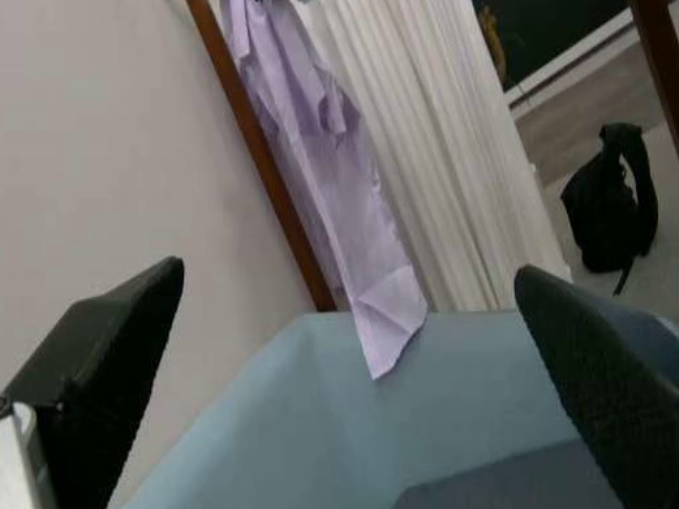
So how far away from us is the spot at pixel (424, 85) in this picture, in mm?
1155 millimeters
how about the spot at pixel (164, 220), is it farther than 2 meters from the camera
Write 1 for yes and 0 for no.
0
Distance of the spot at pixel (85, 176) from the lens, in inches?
27.6 inches
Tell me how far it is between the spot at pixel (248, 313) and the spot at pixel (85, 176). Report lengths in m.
0.389 meters
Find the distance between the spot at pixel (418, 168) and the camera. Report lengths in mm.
1237 millimeters
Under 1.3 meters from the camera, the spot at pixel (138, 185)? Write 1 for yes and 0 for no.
1
